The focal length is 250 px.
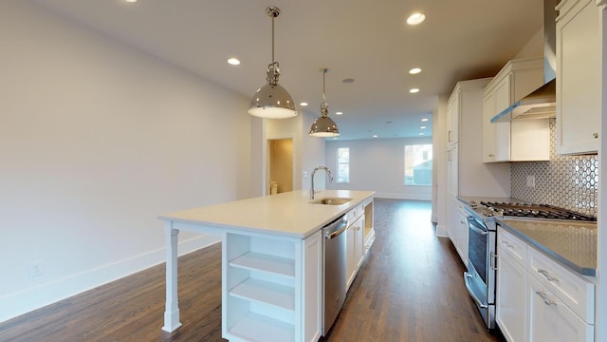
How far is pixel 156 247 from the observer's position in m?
3.29

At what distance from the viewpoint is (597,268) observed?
38.2 inches

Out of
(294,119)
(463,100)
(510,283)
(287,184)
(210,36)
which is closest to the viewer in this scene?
(510,283)

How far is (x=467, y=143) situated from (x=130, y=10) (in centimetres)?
403

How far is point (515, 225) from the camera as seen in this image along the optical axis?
1.67 meters

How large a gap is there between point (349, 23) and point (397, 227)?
434 cm

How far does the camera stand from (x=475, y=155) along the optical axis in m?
3.31

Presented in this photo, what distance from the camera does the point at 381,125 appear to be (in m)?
7.88

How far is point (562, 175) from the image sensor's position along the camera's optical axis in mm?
2205

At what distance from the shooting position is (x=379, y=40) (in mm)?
2734

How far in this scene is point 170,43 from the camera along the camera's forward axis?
288 cm

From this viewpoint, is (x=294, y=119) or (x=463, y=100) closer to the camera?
(x=463, y=100)

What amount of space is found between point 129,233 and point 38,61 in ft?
6.21

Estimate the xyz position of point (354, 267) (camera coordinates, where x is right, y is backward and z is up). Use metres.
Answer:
(0.54, -2.70, -1.02)

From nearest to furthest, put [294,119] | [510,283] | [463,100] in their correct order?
[510,283]
[463,100]
[294,119]

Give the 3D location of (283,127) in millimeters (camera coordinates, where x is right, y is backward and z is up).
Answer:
(-483, -6004, 1022)

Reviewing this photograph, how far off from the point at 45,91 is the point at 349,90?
389 cm

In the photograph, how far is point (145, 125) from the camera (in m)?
3.17

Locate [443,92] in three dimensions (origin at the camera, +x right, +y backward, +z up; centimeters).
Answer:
(250, -454, 140)

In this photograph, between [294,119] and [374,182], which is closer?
[294,119]

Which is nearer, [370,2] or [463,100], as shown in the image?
[370,2]

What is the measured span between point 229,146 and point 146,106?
1.51 m

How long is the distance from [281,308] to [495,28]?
3.14 meters
